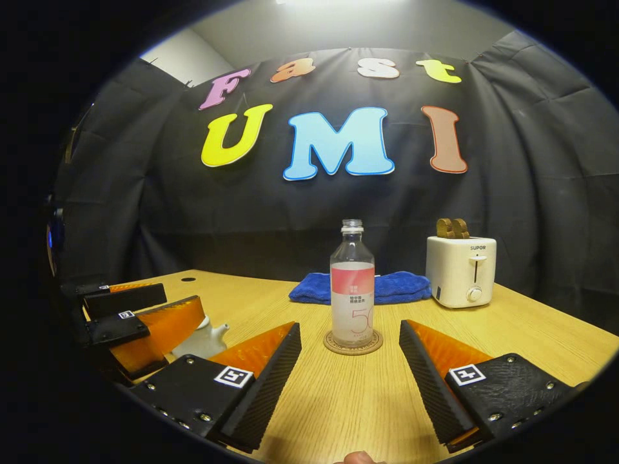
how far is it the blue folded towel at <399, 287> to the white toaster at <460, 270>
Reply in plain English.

A string stretched from the blue folded towel at <399, 287> to the white toaster at <460, 270> would measure 15.8 cm.

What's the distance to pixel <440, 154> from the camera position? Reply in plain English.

In camera coordinates, pixel <440, 154> has a depth of 51.2 cm.

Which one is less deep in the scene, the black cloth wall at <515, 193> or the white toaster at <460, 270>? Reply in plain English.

Of the black cloth wall at <515, 193> and the white toaster at <460, 270>, the lower depth value goes to the white toaster.

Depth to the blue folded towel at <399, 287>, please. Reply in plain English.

The camera sees the blue folded towel at <399, 287> at a depth of 42.1 cm.

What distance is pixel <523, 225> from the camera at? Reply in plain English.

Pixel <523, 225> lies at roughly 41.0 cm from the camera.

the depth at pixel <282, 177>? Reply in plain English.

In camera coordinates, pixel <282, 177> has a depth of 63.7 cm.

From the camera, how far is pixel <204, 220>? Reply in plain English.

The range from the camera to pixel <204, 220> is 73.9 cm.

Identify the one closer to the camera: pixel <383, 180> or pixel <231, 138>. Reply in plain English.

For pixel <383, 180> versus pixel <231, 138>, closer to the camera is pixel <383, 180>.

